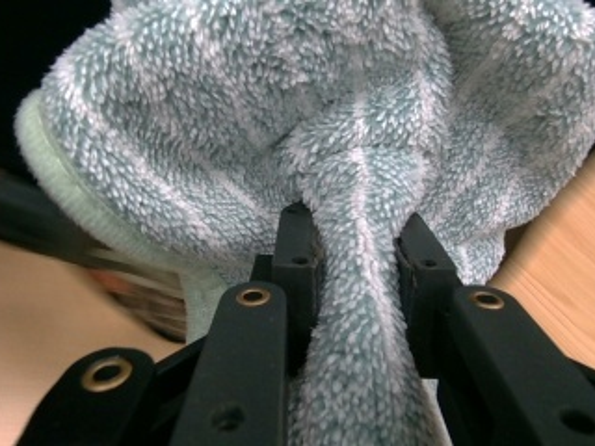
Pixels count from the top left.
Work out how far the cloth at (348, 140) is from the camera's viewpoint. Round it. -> about 10cm
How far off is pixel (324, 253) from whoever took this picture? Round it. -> about 9cm
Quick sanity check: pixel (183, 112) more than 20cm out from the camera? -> no
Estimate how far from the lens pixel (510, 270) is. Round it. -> about 27cm
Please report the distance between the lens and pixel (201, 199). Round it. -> about 10cm
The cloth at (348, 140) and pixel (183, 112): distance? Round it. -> about 4cm
